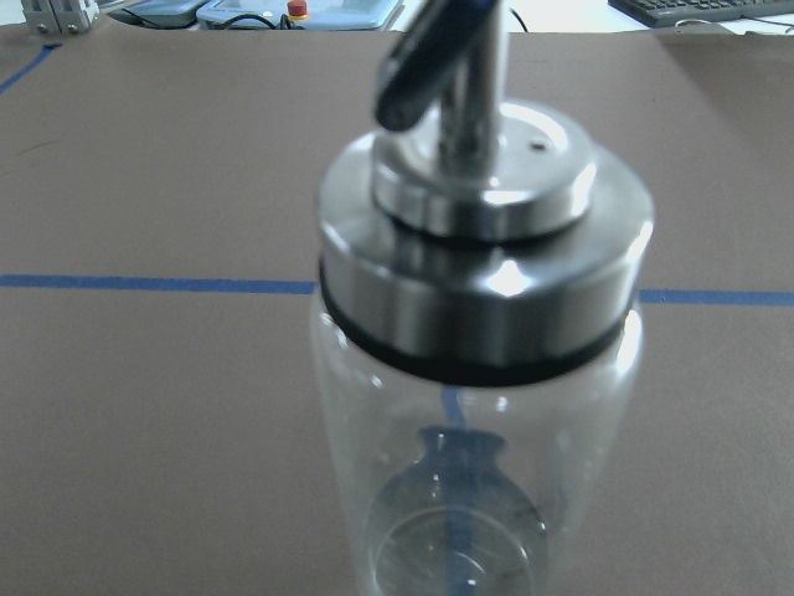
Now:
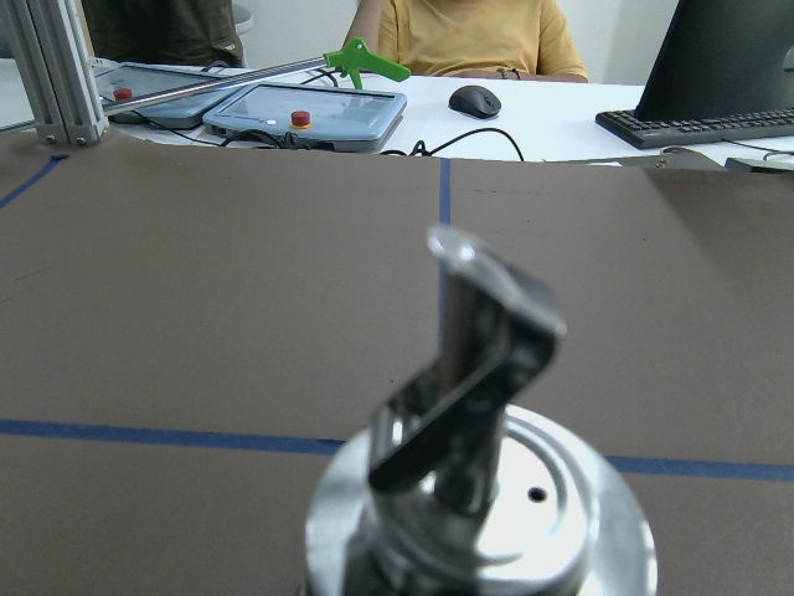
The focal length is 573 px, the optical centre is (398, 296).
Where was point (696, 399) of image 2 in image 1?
[700, 238]
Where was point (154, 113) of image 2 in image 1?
[146, 11]
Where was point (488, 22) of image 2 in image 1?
out of view
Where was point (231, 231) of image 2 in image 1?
[229, 106]
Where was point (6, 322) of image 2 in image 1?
[14, 193]
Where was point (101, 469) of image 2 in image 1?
[116, 312]
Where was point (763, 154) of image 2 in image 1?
[785, 29]
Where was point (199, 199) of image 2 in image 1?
[195, 78]
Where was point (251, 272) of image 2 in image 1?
[251, 142]
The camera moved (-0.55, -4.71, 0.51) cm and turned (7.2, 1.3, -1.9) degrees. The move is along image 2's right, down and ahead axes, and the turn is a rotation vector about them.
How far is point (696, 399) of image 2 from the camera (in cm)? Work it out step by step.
Same point in image 1: (700, 238)
Lens distortion: small
Corrected for the turn = (700, 238) rotated by (-7.2, -1.3, 1.9) degrees = (683, 320)
Shift in y = 320 - 399 = -79 px
Pixels from centre = 320 - 296 = 24 px
Depth = (focal length · move down - pixels from centre · move ahead) / shift = (573 · (-4.71) - 24 · 0.51) / (-79) = (-2698.83 - 12.24) / (-79) = -2711.07 / (-79) = 34.3 cm
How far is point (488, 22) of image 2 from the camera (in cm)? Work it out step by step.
Same point in image 1: out of view, so can't triangulate
Estimated depth ≈ 139.5 cm
